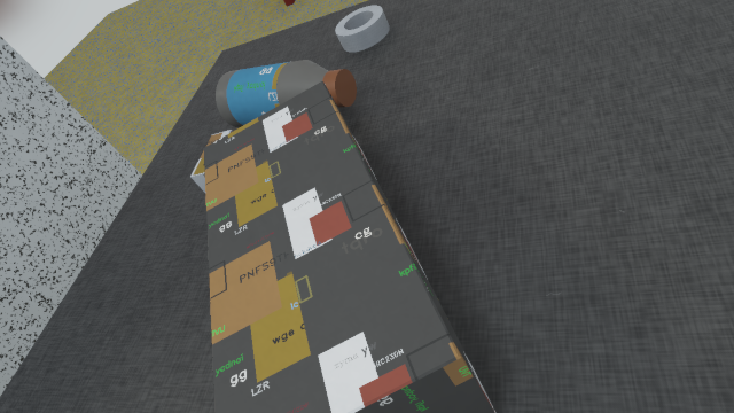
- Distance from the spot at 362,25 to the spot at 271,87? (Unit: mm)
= 132
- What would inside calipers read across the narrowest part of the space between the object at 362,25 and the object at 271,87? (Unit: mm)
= 71
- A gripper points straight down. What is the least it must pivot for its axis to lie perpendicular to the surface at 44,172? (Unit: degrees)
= 90
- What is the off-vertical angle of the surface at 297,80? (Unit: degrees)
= 50
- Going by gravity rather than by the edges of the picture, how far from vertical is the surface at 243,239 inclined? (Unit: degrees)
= 90
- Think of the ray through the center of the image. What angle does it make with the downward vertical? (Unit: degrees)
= 49
